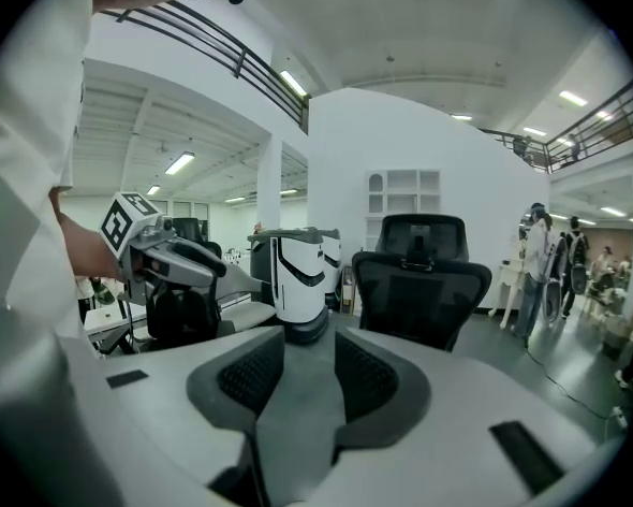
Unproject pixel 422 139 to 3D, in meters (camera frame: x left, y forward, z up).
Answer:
(-1.416, 1.665, 1.504)

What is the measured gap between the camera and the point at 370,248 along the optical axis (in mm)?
2160

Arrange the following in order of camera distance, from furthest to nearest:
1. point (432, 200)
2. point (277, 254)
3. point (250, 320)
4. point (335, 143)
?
1. point (335, 143)
2. point (432, 200)
3. point (277, 254)
4. point (250, 320)

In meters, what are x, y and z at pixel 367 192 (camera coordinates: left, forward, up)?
(-0.671, 1.999, 0.791)

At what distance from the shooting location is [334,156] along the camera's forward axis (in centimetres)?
232.7

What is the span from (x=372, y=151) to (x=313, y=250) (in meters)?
1.758

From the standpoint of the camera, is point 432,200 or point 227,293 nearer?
point 227,293

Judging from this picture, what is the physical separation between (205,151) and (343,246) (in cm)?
302.9

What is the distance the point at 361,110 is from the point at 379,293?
2743 millimetres

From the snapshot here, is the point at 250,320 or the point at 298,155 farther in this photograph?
the point at 298,155

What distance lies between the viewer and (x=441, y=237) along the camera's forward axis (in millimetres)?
448

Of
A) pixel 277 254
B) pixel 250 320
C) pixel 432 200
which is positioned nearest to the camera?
pixel 250 320

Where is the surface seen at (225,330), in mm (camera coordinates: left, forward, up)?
(416, 646, -357)

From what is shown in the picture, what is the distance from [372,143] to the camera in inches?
78.61

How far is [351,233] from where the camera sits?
238.1 cm

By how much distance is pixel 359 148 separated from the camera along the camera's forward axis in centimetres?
210.4

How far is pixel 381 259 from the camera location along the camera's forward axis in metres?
0.545

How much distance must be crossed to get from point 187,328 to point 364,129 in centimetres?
299.2

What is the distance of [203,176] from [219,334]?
4269mm

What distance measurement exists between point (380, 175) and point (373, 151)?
45.6cm

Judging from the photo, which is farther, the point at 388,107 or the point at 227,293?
the point at 388,107

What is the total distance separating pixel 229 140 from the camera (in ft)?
6.848

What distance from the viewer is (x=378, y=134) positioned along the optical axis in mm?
1930
